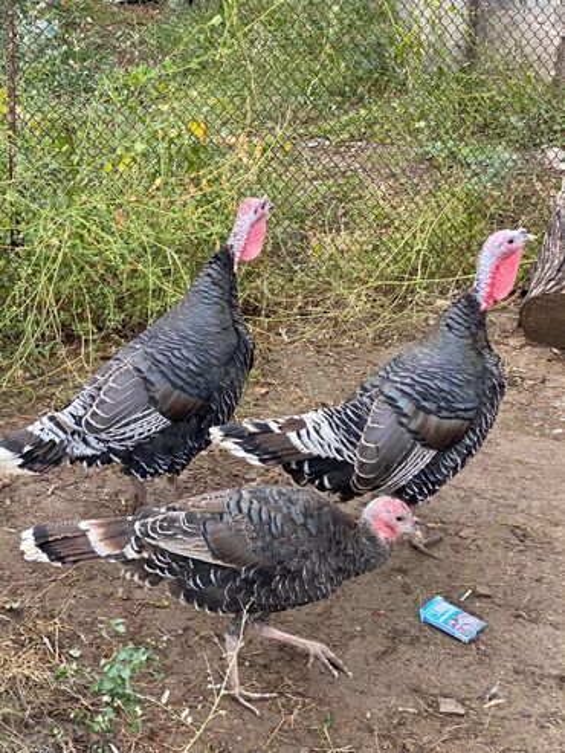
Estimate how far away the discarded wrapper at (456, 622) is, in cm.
368.8
